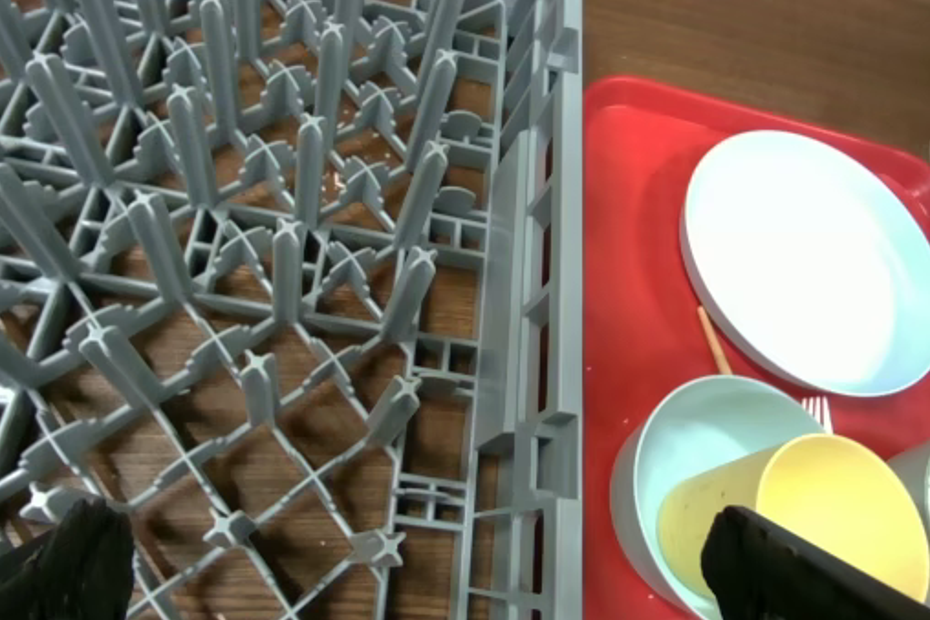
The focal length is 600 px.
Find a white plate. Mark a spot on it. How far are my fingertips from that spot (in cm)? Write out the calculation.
Where the fingertips would meet: at (416, 539), depth ≈ 9.5 cm
White plate: at (815, 264), depth ≈ 38.6 cm
Ahead = object depth - fingertip depth = 38.6 - 9.5 = 29.1 cm
Right of the fingertips ≈ 25.9 cm
Down from the fingertips ≈ -7.6 cm
Distance = √(ahead² + right² + down²) = √(29.1² + 25.9² + (-7.6)²) = 39.7 cm
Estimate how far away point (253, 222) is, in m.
0.31
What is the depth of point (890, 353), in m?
0.36
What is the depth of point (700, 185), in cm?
37.2
